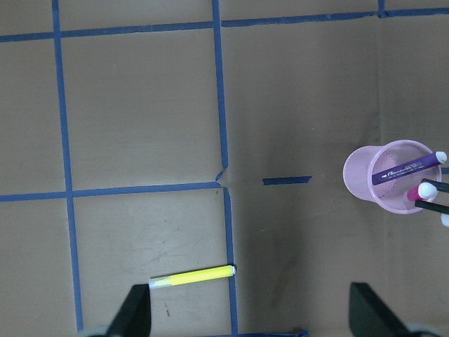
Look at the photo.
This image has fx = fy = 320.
To be in line with the purple pen at (437, 158), the fingertips should slide 233 millimeters right.
